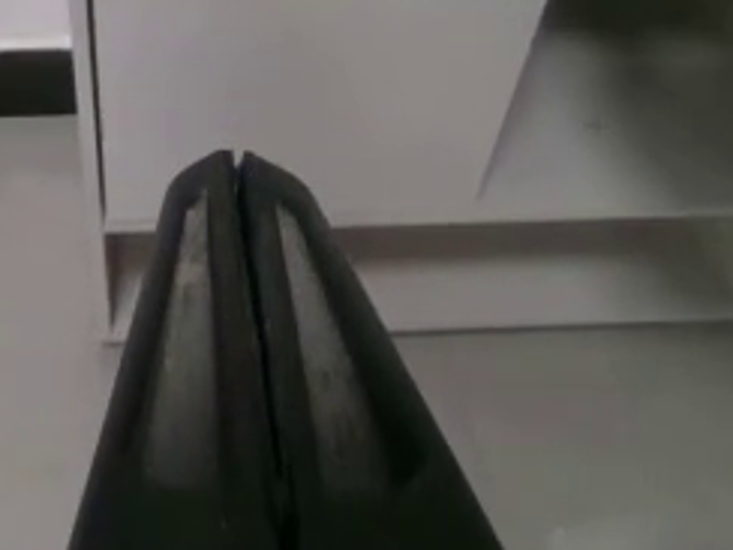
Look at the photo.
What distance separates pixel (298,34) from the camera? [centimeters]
It's roughly 46.3 centimeters from the lens.

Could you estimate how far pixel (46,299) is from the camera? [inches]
Roughly 25.6 inches from the viewpoint.

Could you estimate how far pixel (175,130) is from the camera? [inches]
I'd say 19.5 inches.

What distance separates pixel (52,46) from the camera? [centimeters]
69.7 centimeters or so.

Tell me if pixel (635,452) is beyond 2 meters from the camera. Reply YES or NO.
NO

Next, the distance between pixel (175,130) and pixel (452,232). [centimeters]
It's about 27.5 centimeters.

